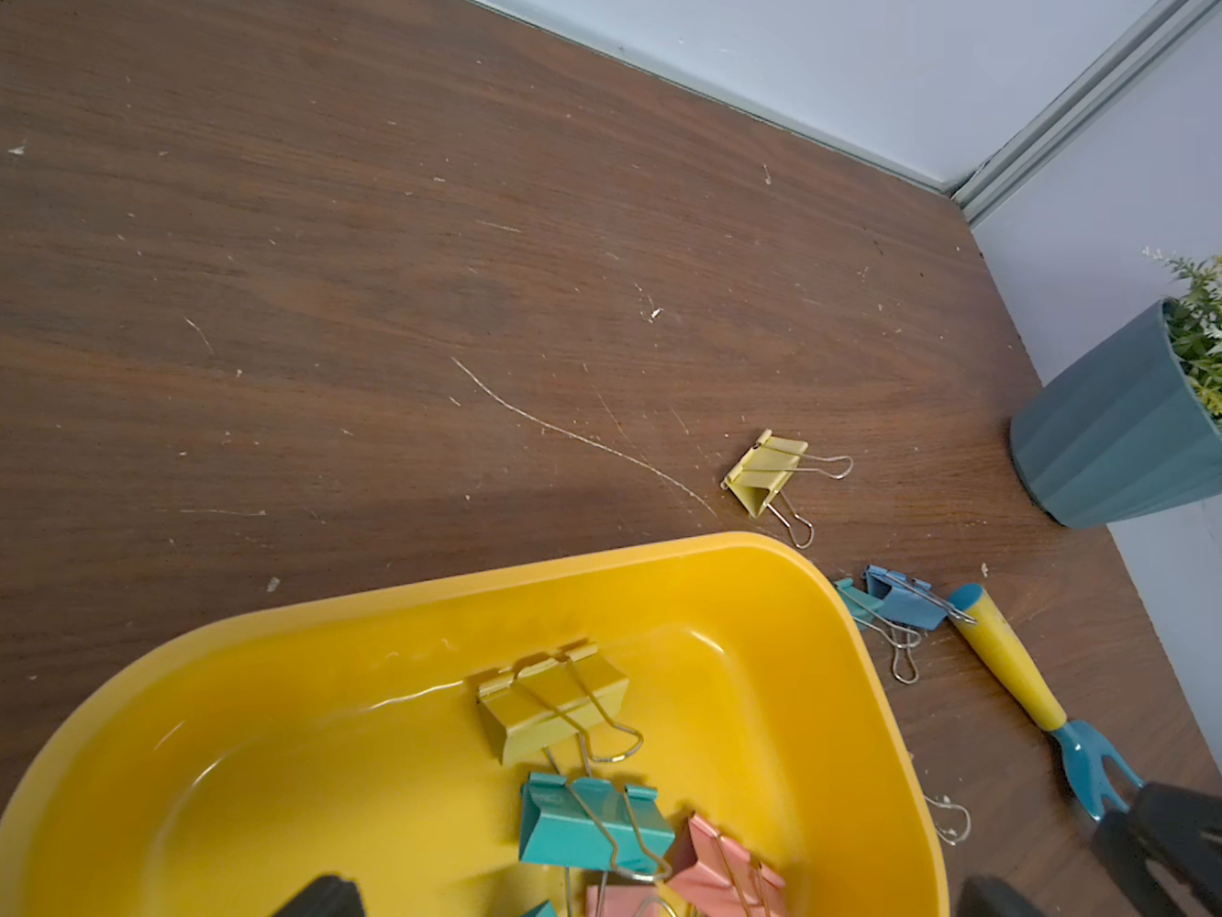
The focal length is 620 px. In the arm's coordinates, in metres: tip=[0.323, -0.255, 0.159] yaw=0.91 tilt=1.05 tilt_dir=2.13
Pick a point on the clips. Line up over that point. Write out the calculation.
Clips: pixel (594, 821)
Spot straight below the gripper: (437, 884)
Offset right in the picture ≈ 0.044 m
Offset up in the picture ≈ 0.018 m
Picture right, in the arm's axes = (cos(yaw), sin(yaw)) = (cos(0.91), sin(0.91)) = (0.614, 0.790)
Picture up, in the arm's axes = (-sin(yaw), cos(yaw)) = (-0.790, 0.614)
Move = offset right · picture right + offset up · picture up = 0.044 · (0.614, 0.790) + 0.018 · (-0.790, 0.614) = (0.013, 0.046) m
Target = tip + move = (0.323, -0.255) + (0.013, 0.046) = (0.336, -0.209) m
Length of the move = √(0.013² + 0.046²) = 0.048 m
Lined up already (within 0.02 m)? 0.048 ≥ 0.02, so no
